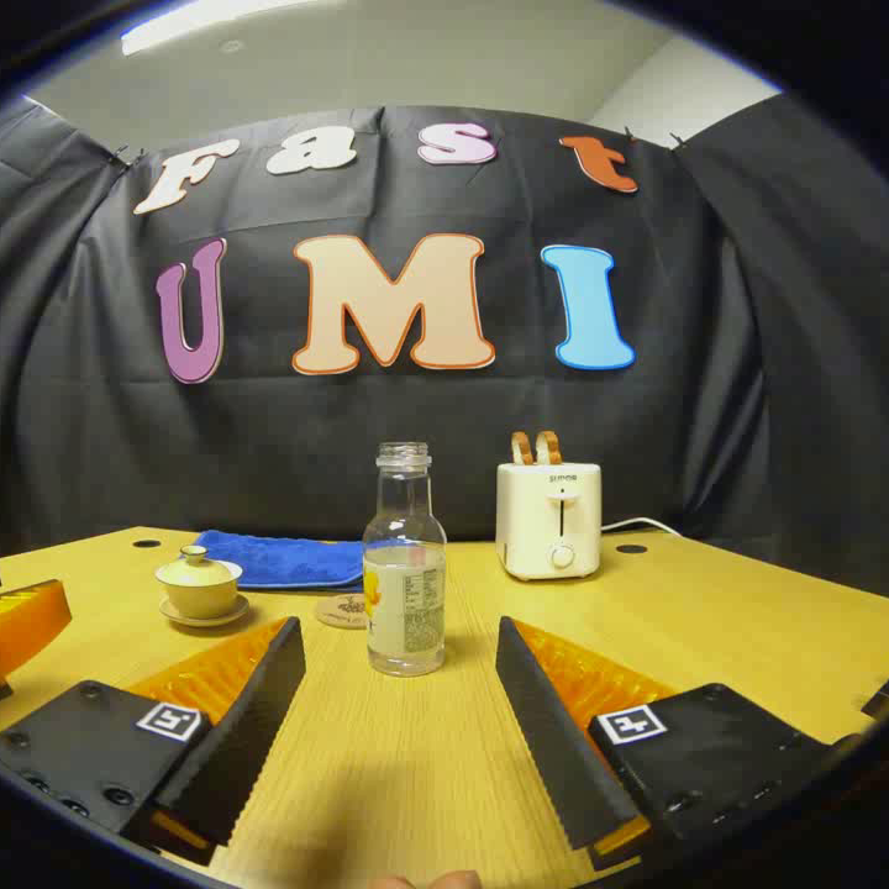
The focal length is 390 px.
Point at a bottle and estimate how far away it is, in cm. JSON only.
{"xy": [403, 538], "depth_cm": 25.0}
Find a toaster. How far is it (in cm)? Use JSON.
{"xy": [551, 492], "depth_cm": 43.9}
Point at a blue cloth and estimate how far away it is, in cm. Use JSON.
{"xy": [288, 563], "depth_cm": 46.2}
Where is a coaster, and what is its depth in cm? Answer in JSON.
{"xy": [337, 609], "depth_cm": 37.2}
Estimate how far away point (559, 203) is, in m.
0.63
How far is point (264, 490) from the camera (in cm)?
71.0
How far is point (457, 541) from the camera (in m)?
0.71
